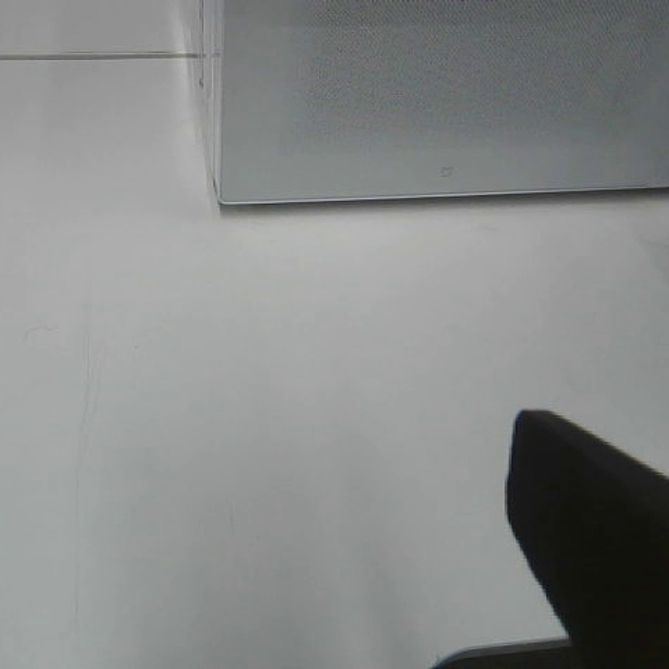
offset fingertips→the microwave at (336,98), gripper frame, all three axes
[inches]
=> 2.6 inches right, 1.5 inches up, 14.8 inches forward
